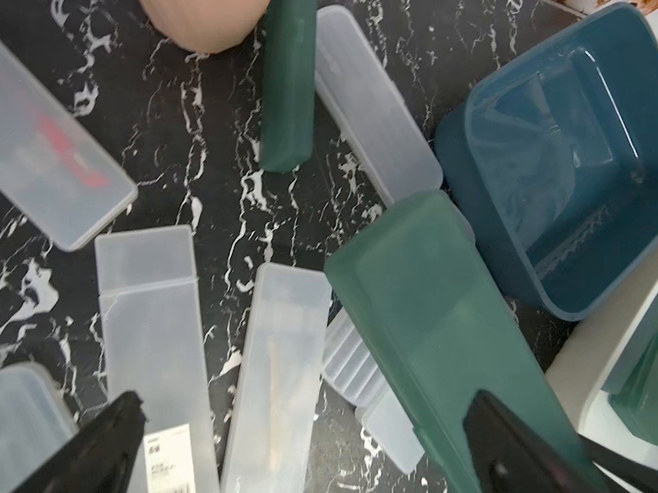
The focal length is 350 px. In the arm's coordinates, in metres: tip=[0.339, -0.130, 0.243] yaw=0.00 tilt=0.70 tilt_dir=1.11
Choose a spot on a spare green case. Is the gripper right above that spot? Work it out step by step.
Spare green case: pixel (289, 58)
Going straight down, the gripper lands at: (217, 310)
Gap right in the picture ≈ 0.044 m
Gap up in the picture ≈ 0.192 m
Picture right, in the arm's axes = (cos(yaw), sin(yaw)) = (cos(0.00), sin(0.00)) = (1.000, 0.000)
Picture up, in the arm's axes = (-sin(yaw), cos(yaw)) = (0.000, 1.000)
Move = gap right × picture right + gap up × picture up = 0.044 × (1.000, 0.000) + 0.192 × (0.000, 1.000) = (0.044, 0.192) m
New position = tip + move = (0.339, -0.130) + (0.044, 0.192) = (0.383, 0.062) m
Length of the move = √(0.044² + 0.192²) = 0.197 m
Lined up (within 0.02 m)? 0.197 ≥ 0.02, so no
